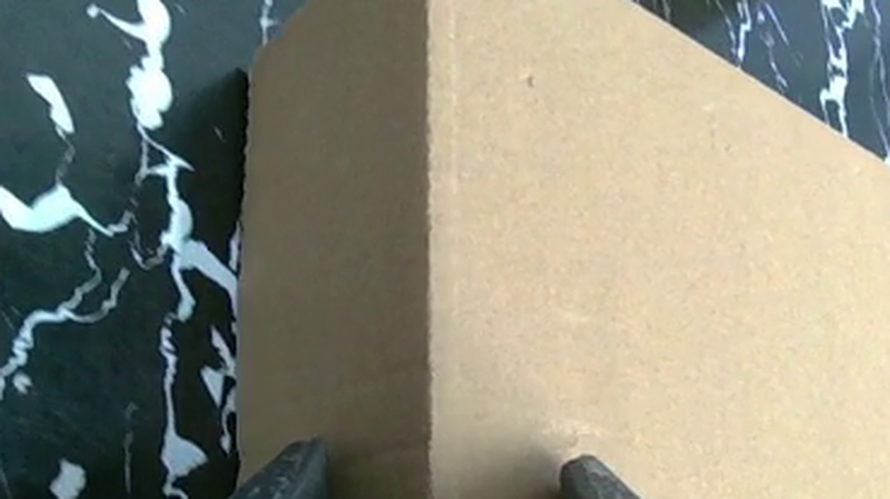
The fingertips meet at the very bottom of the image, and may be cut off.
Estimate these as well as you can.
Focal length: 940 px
The sideways correction needed to align the end effector with the cardboard at <546, 239> is 0.6 inches to the right.
Moving straight along its axis, the tool tip reaches the level of the cardboard at <546, 239> after 1.3 inches.
